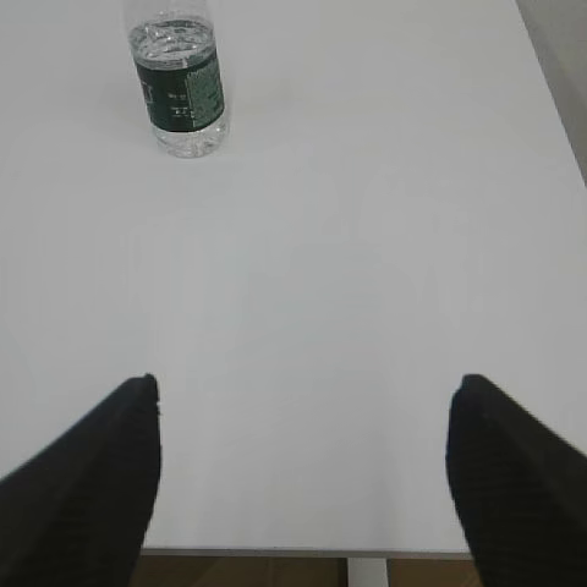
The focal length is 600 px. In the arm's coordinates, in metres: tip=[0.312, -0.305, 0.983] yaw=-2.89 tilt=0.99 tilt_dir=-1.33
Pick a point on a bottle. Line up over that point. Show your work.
Bottle: at (179, 84)
Spot straight below the gripper: (286, 553)
Offset right in the image ~ -0.073 m
Offset up in the image ~ 0.290 m
Image right, in the arm's axes = (cos(yaw), sin(yaw)) = (cos(-2.89), sin(-2.89)) = (-0.969, -0.249)
Image up, in the arm's axes = (-sin(yaw), cos(yaw)) = (0.249, -0.969)
Move = offset right * image right + offset up * image up = -0.073 * (-0.969, -0.249) + 0.290 * (0.249, -0.969) = (0.143, -0.263) m
Target = tip + move = (0.312, -0.305) + (0.143, -0.263) = (0.455, -0.568) m
Distance to move = sqrt(0.143**2 + (-0.263)**2) = 0.299 m
Lined up to begin with (within 0.02 m)? 0.299 >= 0.02, so no
